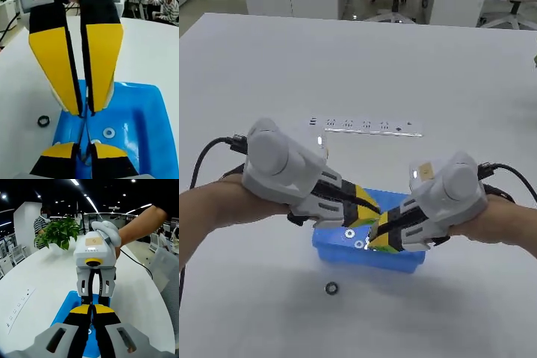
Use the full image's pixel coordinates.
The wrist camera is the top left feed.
**is the camera less than 20 cm away from the spot at pixel (163, 153)
1. No
2. Yes**
2

**From the spot at pixel (165, 14), how far is the spot at pixel (49, 53)?
1. 217.2 cm
2. 117.0 cm**
1

**Range to the spot at pixel (165, 14)?
1. 306.0 cm
2. 109.7 cm
3. 154.4 cm
4. 217.3 cm**
3

